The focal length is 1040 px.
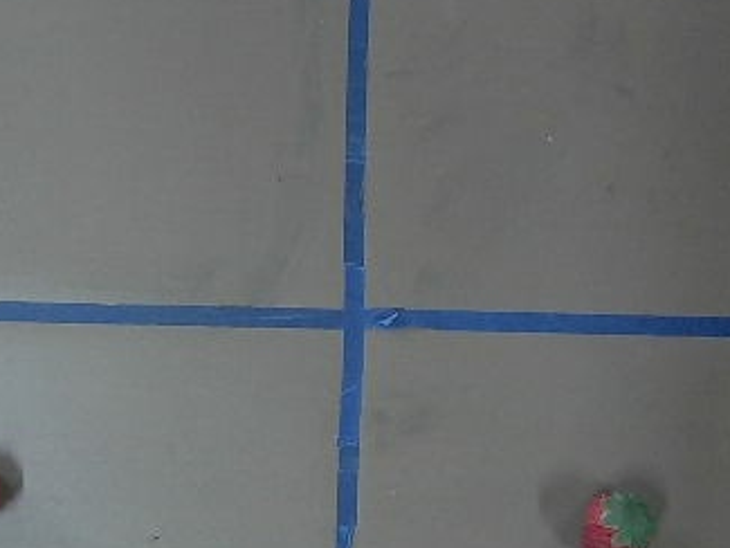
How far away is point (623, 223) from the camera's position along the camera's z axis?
0.517 metres

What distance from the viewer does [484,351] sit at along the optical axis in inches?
20.21

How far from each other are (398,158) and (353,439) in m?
0.139

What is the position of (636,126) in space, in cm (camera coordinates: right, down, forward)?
(13.3, -7.2, 51.8)

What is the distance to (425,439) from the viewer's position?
1.678ft

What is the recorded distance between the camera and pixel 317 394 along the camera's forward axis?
0.509 metres

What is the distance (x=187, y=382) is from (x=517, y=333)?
6.43 inches

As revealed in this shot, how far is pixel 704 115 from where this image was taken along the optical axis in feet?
1.705

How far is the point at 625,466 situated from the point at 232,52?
280mm

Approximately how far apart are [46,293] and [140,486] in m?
0.105

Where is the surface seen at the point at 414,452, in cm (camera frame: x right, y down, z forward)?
(2.4, 8.8, 51.1)

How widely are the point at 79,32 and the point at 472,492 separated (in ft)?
0.970

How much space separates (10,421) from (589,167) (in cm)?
30.9

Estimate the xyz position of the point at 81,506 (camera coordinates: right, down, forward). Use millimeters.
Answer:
(-138, 114, 503)

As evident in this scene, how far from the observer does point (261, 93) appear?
50.8 centimetres

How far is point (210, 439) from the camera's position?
506 mm

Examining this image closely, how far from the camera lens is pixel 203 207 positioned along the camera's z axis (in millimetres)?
506

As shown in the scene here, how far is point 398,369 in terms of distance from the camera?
1.677 ft
